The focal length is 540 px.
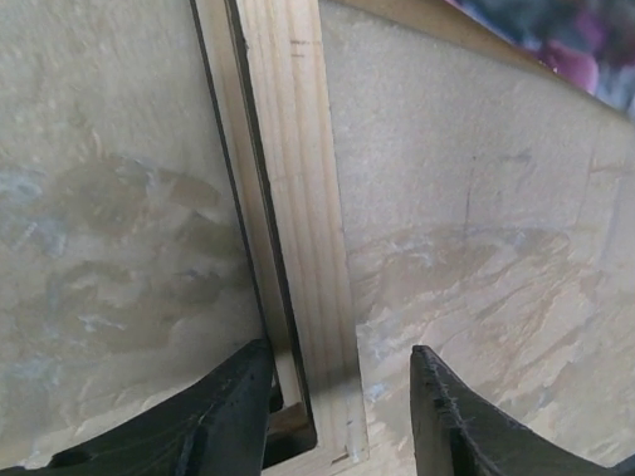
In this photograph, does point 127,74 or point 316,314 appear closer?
point 127,74

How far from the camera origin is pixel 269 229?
0.137 m

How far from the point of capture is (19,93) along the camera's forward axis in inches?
4.26

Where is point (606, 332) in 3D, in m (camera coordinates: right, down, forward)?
(0.118, 0.038, 0.207)

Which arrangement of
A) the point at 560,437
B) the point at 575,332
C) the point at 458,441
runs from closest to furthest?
the point at 458,441 < the point at 575,332 < the point at 560,437

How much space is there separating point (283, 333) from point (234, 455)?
0.053 m

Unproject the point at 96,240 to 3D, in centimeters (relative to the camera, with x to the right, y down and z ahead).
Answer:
(-4.9, 0.1, 12.4)

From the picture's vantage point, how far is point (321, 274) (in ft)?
0.474

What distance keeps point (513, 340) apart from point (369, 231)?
80 mm

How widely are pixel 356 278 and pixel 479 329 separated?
0.184ft

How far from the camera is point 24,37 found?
10.5cm

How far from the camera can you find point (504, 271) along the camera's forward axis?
172 mm

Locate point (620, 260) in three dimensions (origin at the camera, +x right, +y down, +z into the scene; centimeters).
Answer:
(11.3, 0.8, 19.0)

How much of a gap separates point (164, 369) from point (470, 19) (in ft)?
0.386

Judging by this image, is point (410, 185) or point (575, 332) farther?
point (575, 332)

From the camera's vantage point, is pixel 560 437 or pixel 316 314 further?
pixel 560 437

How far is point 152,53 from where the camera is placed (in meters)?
0.112

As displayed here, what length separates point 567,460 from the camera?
0.069 m

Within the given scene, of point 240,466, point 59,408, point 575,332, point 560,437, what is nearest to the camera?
point 240,466

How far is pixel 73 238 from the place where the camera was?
0.123m

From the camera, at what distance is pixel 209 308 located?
14.1 centimetres

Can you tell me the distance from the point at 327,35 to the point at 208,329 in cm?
7.8
